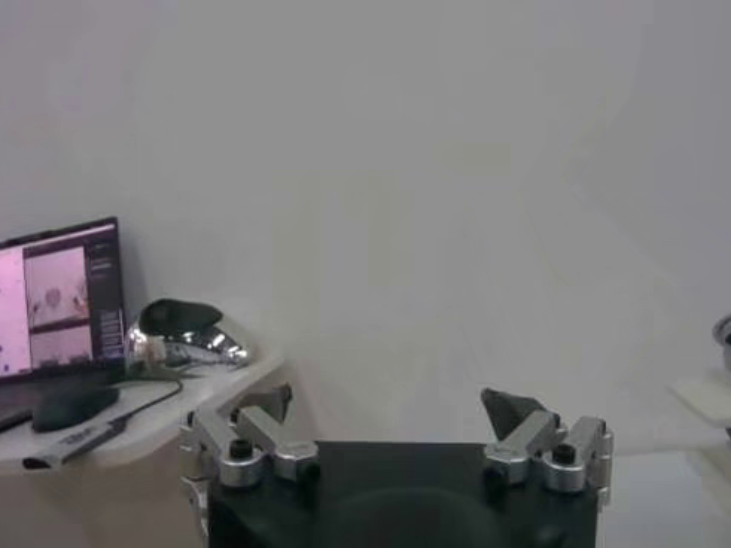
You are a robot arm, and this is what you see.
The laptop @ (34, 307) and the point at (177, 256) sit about 27.8 cm from each other.
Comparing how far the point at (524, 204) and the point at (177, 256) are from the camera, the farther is the point at (177, 256).
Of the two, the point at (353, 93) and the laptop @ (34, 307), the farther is the laptop @ (34, 307).
